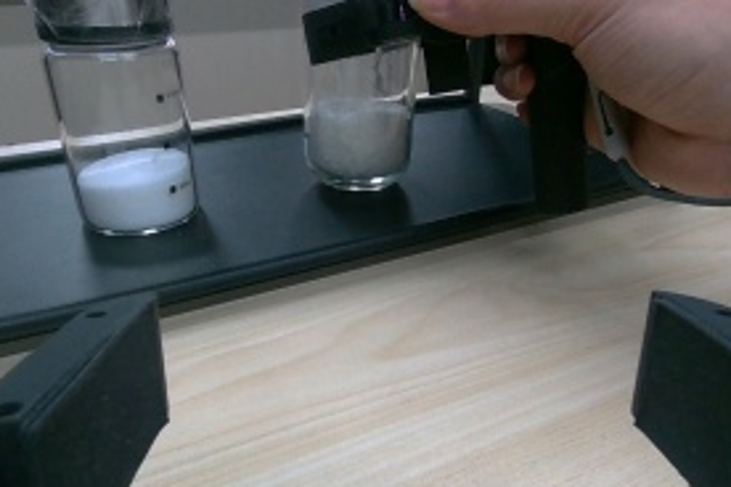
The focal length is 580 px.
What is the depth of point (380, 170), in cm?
30.6
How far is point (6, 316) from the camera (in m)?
0.203
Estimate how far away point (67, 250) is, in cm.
25.8
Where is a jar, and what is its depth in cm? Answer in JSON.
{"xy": [104, 25], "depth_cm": 22.6}
